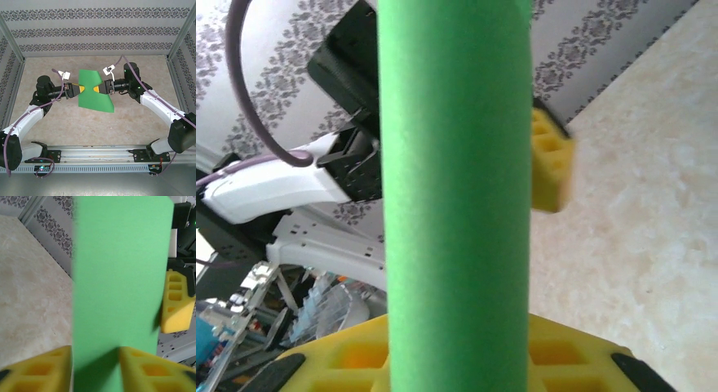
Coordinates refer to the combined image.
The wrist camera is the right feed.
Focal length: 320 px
- what depth is the sheet at (457, 204) at
Answer in a sentence.
- Measured from the camera, the sheet at (457, 204) is 46 millimeters away.
- Depth reading at point (571, 342)? Answer in a sentence.
- In camera coordinates, point (571, 342) has a depth of 70 millimeters.
- Estimate depth: point (661, 94). Answer in a sentence.
- From the viewpoint of this photo, point (661, 94) is 484 millimeters away.
- How far is point (345, 258) from where the picture was taken? Answer in a sentence.
- The depth of point (345, 258) is 433 millimeters.
- How far is point (309, 357) from where the picture was taken? Answer in a sentence.
- Point (309, 357) sits 63 millimeters from the camera.
- camera to point (549, 52) distance pls
Answer in a sentence.
- The photo places point (549, 52) at a depth of 627 millimeters.
- Estimate how far from the lens point (561, 169) is. Answer in a sentence.
- The photo places point (561, 169) at a depth of 139 millimeters.
